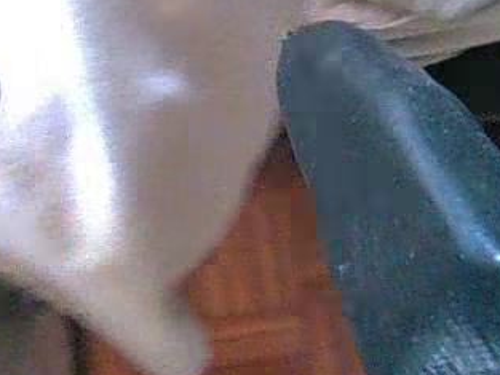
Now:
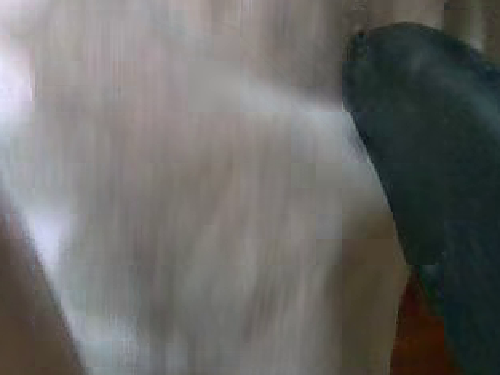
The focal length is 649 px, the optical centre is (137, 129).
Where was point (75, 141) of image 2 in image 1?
out of view
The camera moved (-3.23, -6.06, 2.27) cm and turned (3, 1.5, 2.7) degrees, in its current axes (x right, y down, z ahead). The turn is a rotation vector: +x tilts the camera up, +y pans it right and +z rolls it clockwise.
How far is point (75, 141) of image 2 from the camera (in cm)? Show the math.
Match in image 1: out of view, so can't triangulate
Estimated depth ≈ 9.2 cm
